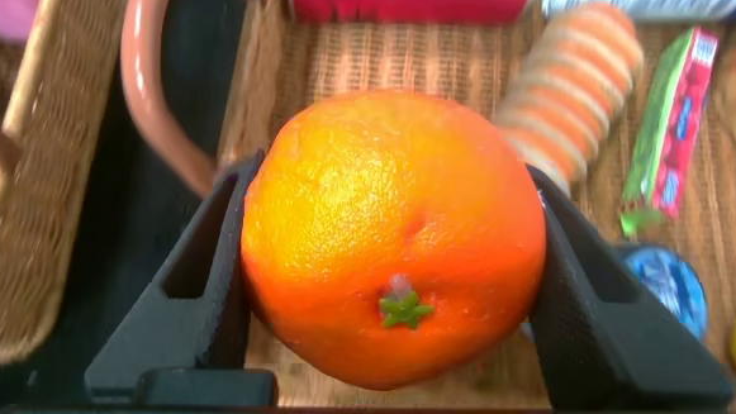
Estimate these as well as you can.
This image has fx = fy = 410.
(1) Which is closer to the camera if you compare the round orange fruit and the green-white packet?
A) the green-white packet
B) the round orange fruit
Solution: B)
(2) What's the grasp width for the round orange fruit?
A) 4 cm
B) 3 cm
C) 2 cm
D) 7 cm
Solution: D)
